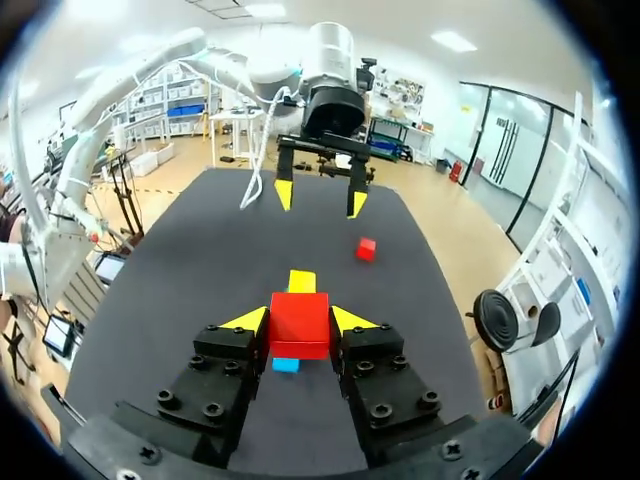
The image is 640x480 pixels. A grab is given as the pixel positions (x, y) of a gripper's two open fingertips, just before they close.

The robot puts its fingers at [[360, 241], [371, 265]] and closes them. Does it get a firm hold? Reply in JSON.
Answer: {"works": true}

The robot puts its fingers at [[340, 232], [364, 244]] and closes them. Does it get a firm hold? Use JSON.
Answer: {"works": false, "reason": "misses"}

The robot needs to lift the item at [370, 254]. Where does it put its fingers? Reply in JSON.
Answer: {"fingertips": [[354, 240], [378, 265]]}

